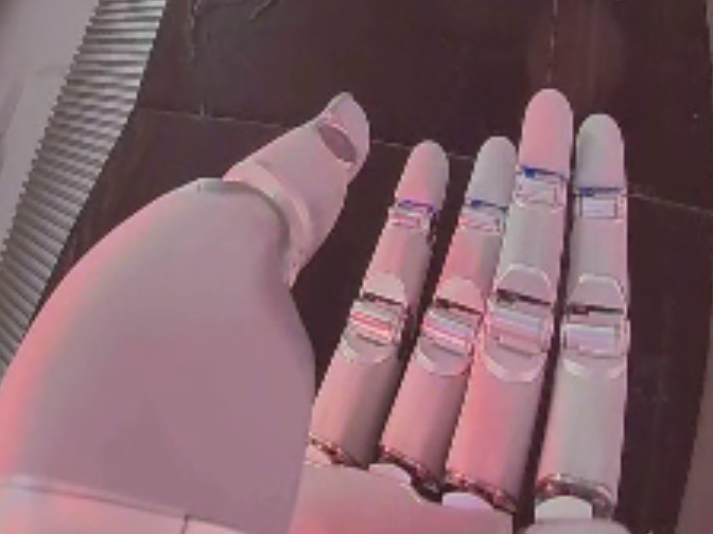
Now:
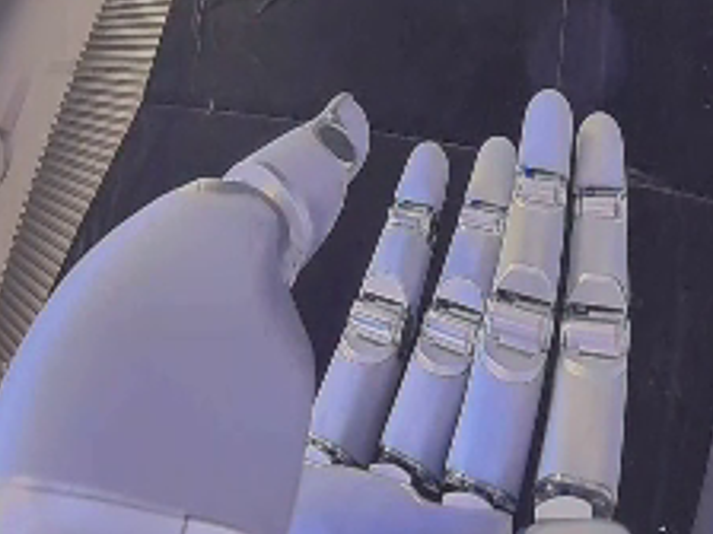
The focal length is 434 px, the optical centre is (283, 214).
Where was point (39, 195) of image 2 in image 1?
[31, 198]
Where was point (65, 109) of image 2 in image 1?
[57, 113]
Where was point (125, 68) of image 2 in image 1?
[118, 72]
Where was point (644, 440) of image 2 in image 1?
[633, 444]
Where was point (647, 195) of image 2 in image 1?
[636, 204]
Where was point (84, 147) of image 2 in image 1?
[75, 151]
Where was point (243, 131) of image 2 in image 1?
[237, 136]
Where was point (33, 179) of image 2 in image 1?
[25, 182]
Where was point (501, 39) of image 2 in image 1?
[492, 48]
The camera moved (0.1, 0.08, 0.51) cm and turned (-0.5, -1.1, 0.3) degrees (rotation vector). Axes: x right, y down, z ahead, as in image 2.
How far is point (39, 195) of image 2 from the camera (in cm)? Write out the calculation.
Match in image 1: (31, 198)
Lens distortion: too large to triangulate
Estimated depth ≈ 153.3 cm
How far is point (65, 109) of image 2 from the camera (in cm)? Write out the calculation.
Match in image 1: (57, 113)
Lens distortion: too large to triangulate
Estimated depth ≈ 156.8 cm
